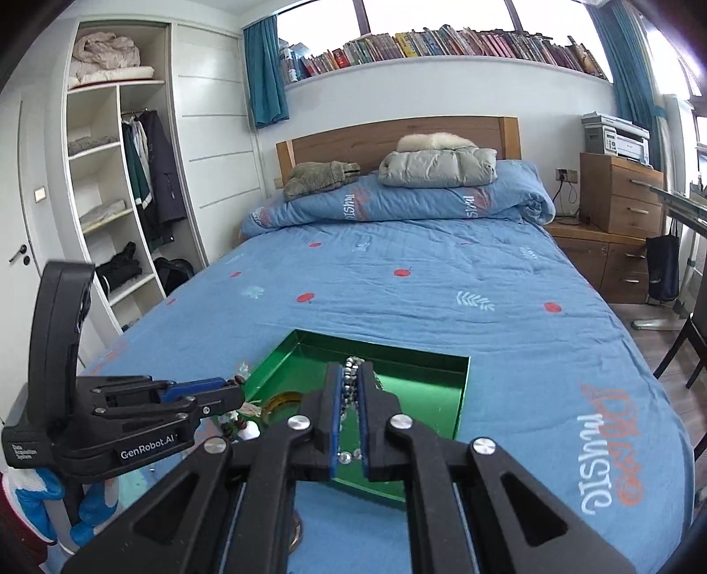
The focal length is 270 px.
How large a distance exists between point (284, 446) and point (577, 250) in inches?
62.45

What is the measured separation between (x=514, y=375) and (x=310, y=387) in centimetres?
30.7

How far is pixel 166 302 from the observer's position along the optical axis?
81.2cm

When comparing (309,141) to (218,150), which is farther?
(309,141)

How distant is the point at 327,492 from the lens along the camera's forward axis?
238mm

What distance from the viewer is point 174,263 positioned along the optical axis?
143.1 centimetres

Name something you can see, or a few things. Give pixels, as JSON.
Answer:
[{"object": "tray", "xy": [457, 398]}, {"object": "silver chain necklace", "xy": [351, 389]}]

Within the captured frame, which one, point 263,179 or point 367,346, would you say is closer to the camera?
point 367,346

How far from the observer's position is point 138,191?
3.369 feet

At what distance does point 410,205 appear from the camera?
43.91 inches

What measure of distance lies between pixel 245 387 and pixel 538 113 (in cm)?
190.5

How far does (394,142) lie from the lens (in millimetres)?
1419

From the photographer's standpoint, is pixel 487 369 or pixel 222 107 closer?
pixel 487 369

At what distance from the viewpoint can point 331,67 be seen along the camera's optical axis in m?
1.33

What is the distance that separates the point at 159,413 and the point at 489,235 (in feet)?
3.42

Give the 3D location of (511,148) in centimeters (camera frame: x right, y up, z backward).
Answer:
(92.6, 85.3, -117.9)

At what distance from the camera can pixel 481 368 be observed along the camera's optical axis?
0.37m

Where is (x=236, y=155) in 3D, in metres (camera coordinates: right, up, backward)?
(-0.786, 0.983, -1.573)
